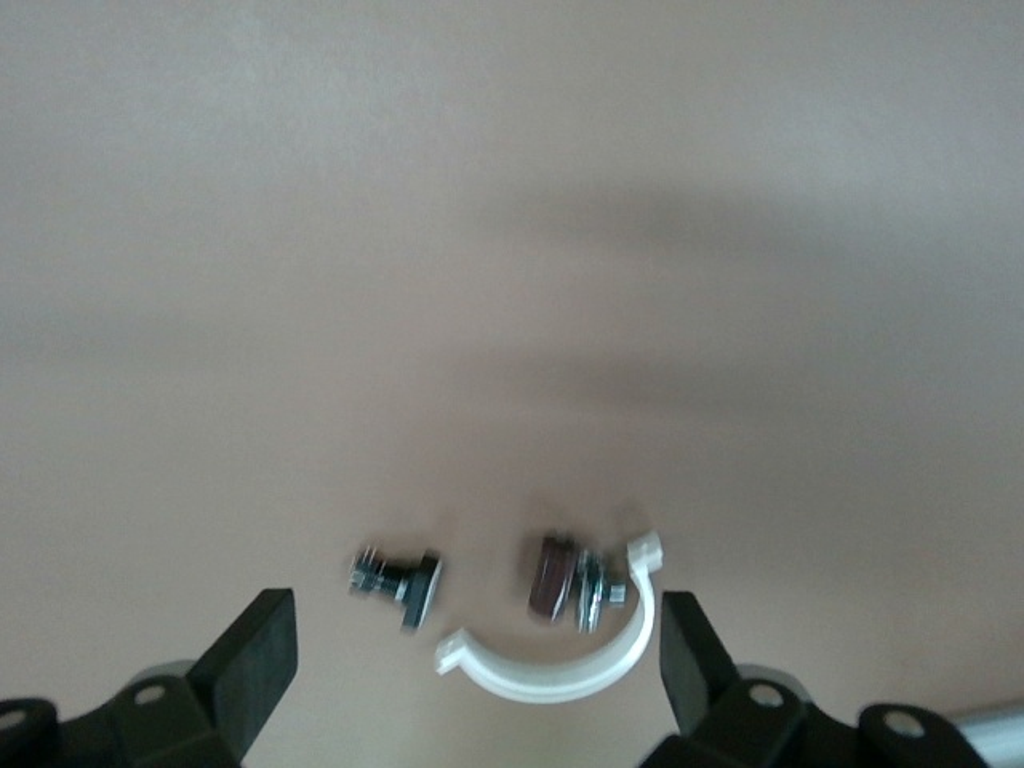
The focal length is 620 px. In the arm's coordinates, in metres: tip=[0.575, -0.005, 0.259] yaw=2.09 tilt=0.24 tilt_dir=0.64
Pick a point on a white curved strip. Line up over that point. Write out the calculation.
White curved strip: at (560, 671)
Where the gripper would land: (488, 356)
Gap right in the picture ≈ 0.050 m
Gap up in the picture ≈ -0.275 m
Picture right, in the arm's axes = (cos(yaw), sin(yaw)) = (cos(2.09), sin(2.09)) = (-0.496, 0.868)
Picture up, in the arm's axes = (-sin(yaw), cos(yaw)) = (-0.868, -0.496)
Move = gap right * picture right + gap up * picture up = 0.050 * (-0.496, 0.868) + (-0.275) * (-0.868, -0.496) = (0.214, 0.180) m
Target = tip + move = (0.575, -0.005) + (0.214, 0.180) = (0.789, 0.175) m
Length of the move = sqrt(0.214^2 + 0.180^2) = 0.280 m
Lined up to begin with (within 0.02 m)? 0.280 >= 0.02, so no
